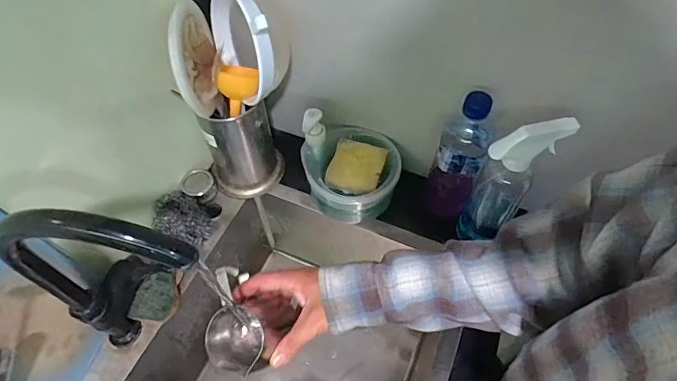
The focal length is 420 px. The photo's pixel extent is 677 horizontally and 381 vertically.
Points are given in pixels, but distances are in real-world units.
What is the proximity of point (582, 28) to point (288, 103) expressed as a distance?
0.427 m

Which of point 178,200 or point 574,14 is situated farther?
point 178,200

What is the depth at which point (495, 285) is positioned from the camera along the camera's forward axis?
0.403m

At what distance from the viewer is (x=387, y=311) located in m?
0.435

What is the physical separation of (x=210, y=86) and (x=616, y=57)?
47.0 cm

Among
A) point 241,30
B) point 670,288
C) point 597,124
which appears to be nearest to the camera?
point 670,288

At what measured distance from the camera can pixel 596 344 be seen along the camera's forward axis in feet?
0.985

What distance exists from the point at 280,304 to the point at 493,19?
399mm

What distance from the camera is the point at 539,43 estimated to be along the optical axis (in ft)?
1.501

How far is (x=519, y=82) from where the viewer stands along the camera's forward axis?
0.510m

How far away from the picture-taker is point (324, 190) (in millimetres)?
609

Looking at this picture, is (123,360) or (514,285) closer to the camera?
(514,285)

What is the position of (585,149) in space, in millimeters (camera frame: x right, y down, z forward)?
(312, -52, 532)

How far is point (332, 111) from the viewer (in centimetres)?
67.0

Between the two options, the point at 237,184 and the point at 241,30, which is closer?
the point at 241,30

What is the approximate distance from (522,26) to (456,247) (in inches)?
9.64

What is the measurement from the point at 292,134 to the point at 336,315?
0.412m

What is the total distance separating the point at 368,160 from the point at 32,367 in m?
0.487

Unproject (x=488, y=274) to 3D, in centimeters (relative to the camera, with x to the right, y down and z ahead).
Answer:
(14.5, 8.1, 40.6)

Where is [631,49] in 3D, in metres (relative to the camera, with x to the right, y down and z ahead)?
(0.297, -0.143, 0.427)

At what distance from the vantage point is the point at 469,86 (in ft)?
1.786

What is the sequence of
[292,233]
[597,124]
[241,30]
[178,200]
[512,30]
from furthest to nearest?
[292,233]
[178,200]
[241,30]
[597,124]
[512,30]

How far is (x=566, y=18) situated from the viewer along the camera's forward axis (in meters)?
0.421
